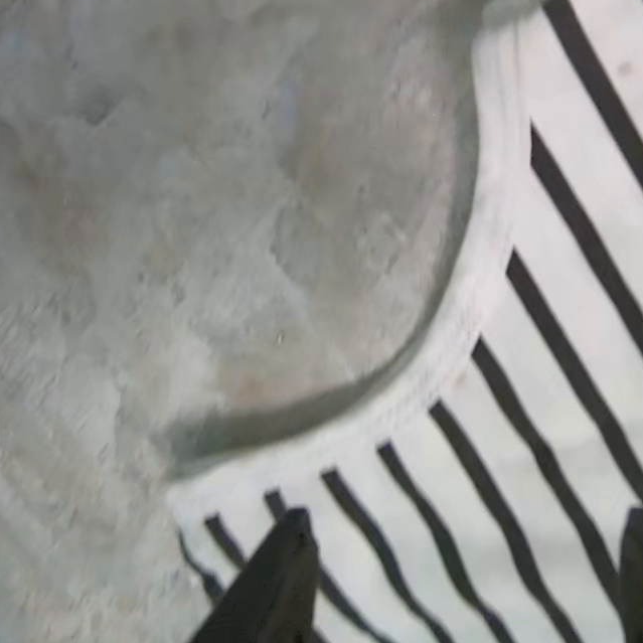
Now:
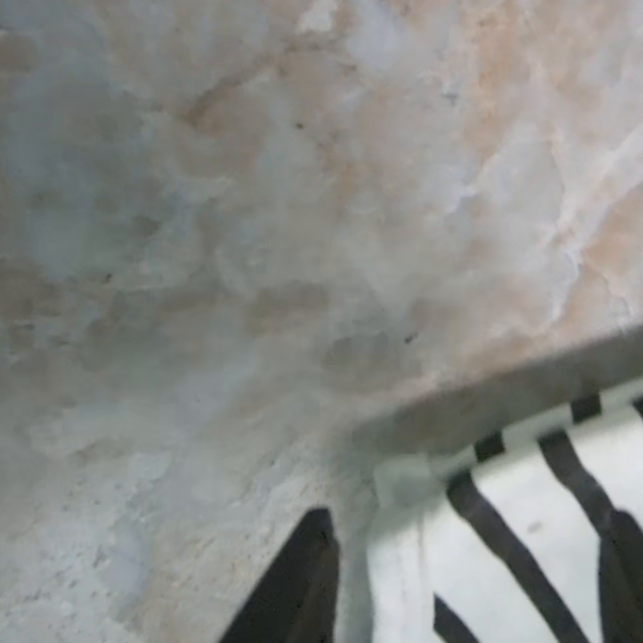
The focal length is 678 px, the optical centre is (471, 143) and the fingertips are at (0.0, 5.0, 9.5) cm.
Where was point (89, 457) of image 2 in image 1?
[260, 19]
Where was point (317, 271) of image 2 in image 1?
out of view
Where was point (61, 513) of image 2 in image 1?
[240, 70]
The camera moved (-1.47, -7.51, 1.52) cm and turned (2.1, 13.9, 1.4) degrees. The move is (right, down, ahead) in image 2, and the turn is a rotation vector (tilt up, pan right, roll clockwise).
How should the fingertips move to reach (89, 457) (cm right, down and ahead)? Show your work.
Same point in image 1: (260, 19)
Lens distortion: small
Corrected for the turn = (260, 19) rotated by (-2.1, -13.9, -1.4) degrees = (60, 40)
Parallax in y = 40 - 457 = -417 px
Pixels from centre = 40 - 143 = -103 px
Depth = (focal length * move down - pixels from centre * move ahead) / parallax = (678 * (-7.51) - (-103) * 1.52) / (-417) = (-5091.78 - (-156.56)) / (-417) = -4935.22 / (-417) = 11.8 cm
Right of the camera ≈ -6.7 cm
Down from the camera ≈ 5.1 cm
From the fingertips = (right, down, depth) - fingertips = (-6.7, 5.1, 11.8) - (0.0, 5.0, 9.5) = (-6.7, 0.1, 2.3) cm
If I closed now, would that point be between the fingertips? no
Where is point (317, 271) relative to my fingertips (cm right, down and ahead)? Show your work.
Same point in image 1: out of view, so can't triangulate
Depth ≈ 12.1 cm
Right of the camera ≈ -2.8 cm
Down from the camera ≈ 2.1 cm
From the fingertips = (right, down, depth) - fingertips = (-2.8, 2.1, 12.1) - (0.0, 5.0, 9.5) = (-2.8, -2.9, 2.6) cm
If I closed now, would that point be between the fingertips? no
